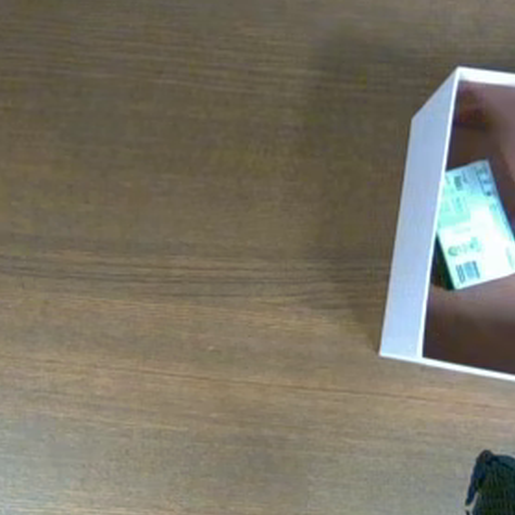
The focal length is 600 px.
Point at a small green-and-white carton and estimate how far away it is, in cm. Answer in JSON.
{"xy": [480, 228], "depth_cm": 43.3}
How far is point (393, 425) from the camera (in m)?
0.452
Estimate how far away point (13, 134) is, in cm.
49.4
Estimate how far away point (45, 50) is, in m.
0.500
